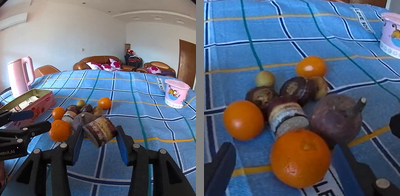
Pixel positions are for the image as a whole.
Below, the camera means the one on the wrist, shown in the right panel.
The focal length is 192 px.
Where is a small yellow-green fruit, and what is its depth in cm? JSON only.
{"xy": [265, 78], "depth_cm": 22.5}
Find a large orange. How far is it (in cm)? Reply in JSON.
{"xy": [300, 158], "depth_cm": 12.8}
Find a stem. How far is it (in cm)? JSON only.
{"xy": [358, 107], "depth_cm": 14.7}
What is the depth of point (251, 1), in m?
0.40
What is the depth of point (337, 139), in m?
0.16
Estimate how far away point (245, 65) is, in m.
0.28
